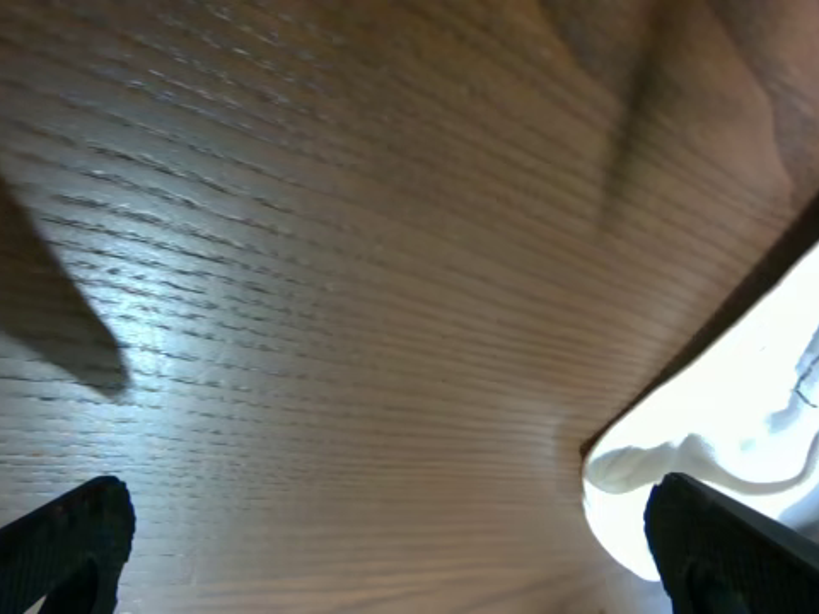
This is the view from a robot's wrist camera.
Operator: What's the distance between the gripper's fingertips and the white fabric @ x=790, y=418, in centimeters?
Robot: 15.0 centimetres.
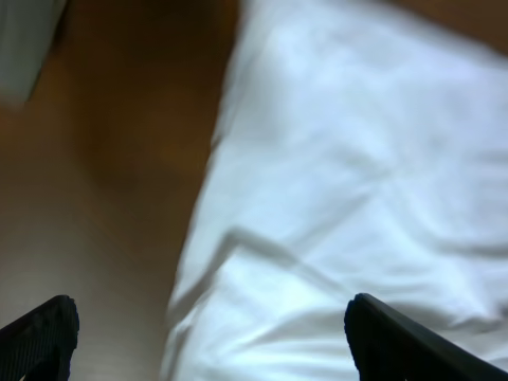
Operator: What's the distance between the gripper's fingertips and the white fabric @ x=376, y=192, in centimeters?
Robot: 24.4 centimetres.
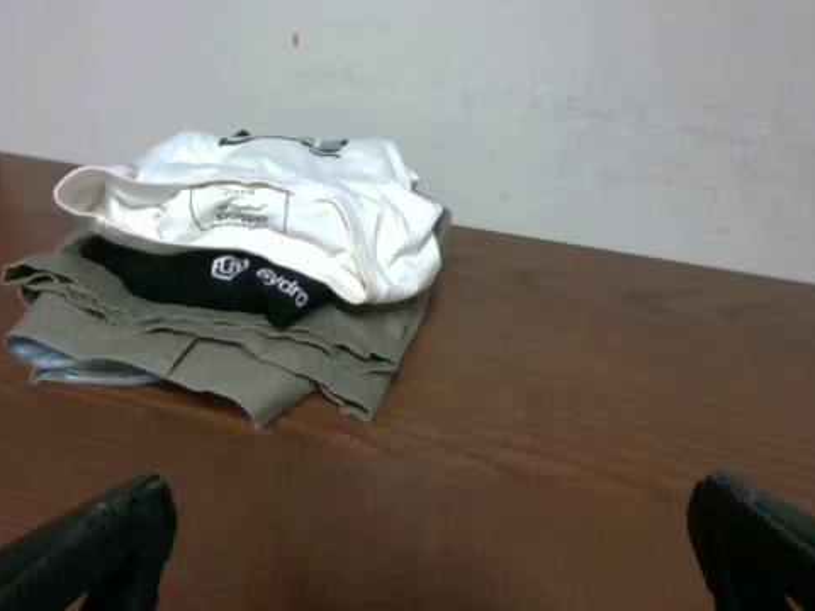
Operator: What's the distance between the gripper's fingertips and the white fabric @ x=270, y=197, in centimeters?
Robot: 30.0 centimetres.
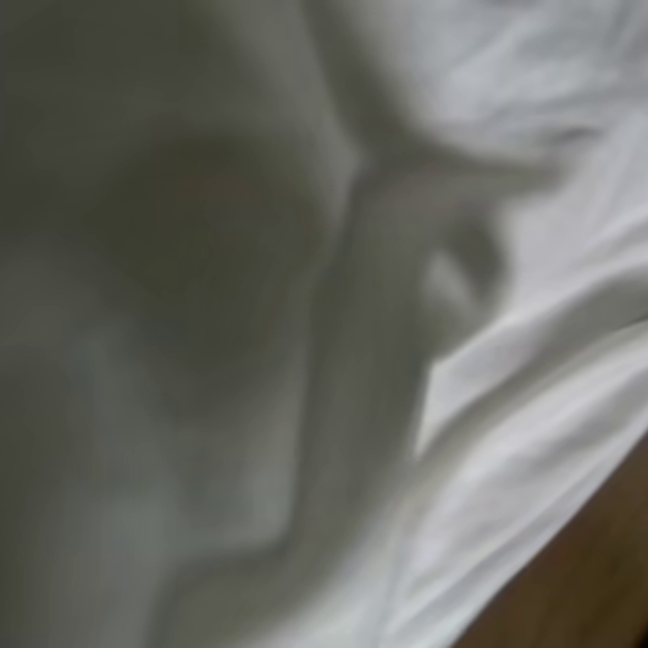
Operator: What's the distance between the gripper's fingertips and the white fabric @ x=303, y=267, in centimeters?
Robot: 4.9 centimetres.
